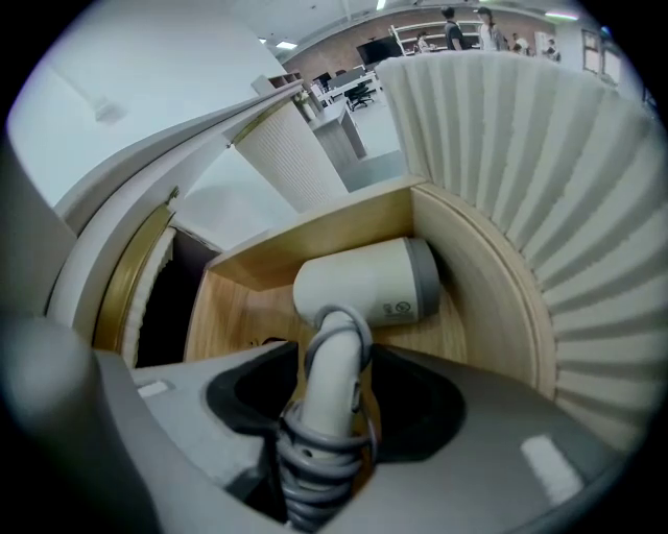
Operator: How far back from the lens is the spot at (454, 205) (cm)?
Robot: 7.6 cm
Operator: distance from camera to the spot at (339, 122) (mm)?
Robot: 1018 mm
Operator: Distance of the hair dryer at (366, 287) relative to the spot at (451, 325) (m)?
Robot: 0.098 m
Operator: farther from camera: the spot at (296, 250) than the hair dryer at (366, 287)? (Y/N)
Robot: Y
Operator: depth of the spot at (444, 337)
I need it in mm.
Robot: 125 mm
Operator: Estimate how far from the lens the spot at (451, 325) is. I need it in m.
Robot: 0.125 m
